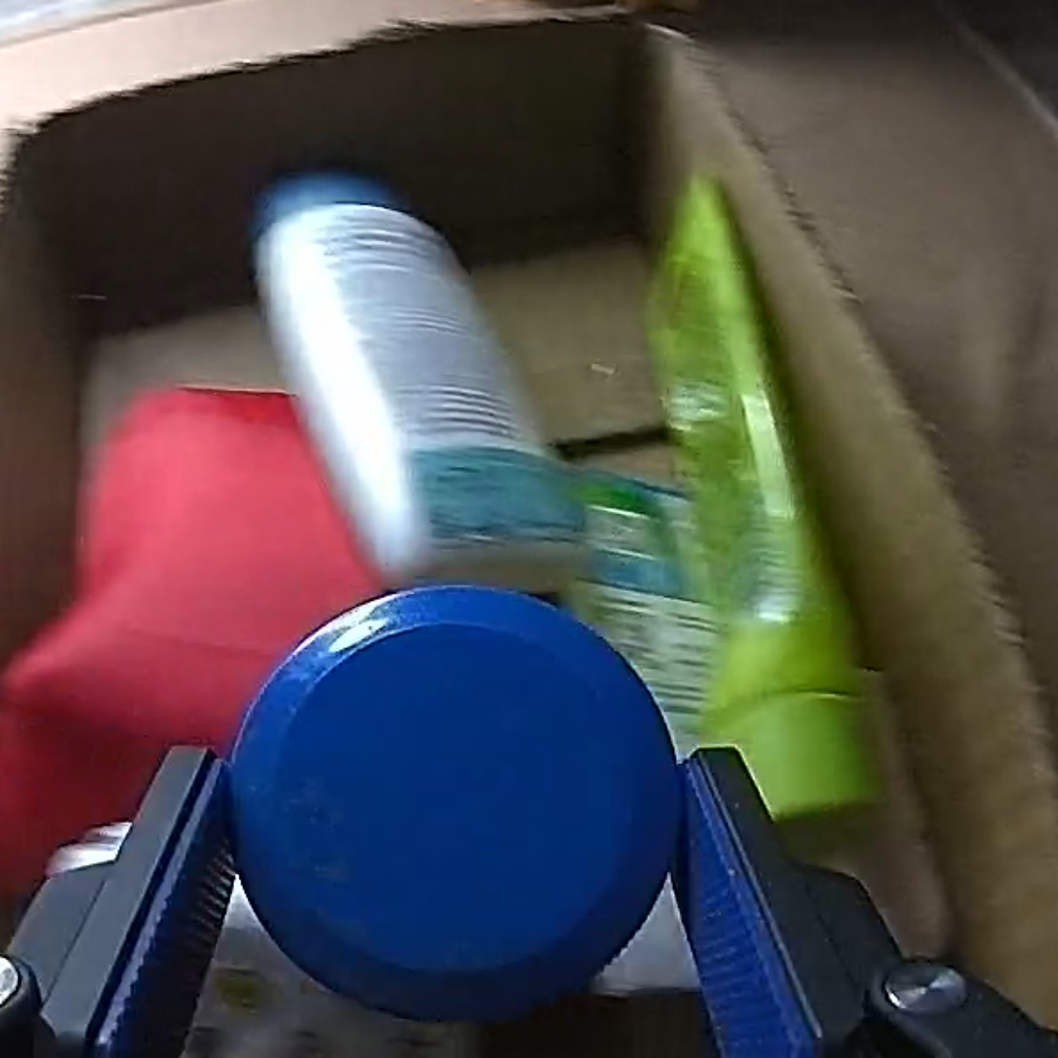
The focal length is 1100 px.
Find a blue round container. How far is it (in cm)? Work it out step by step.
Location: (457, 785)
Opposite edges: (232, 803), (678, 803)
Apparent span = 678 - 232 = 446 px
Real span ~ 4.6 cm
Depth = focal length * real span / apparent span = 1100 * 4.6 / 446 = 11.3 cm
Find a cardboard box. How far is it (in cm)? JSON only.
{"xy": [546, 141], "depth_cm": 28.8}
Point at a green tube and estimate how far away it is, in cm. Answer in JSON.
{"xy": [784, 682], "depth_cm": 16.5}
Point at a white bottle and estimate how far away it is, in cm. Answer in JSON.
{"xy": [446, 480], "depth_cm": 18.8}
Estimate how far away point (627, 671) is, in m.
0.12
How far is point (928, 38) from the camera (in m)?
0.36
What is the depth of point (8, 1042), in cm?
7.1
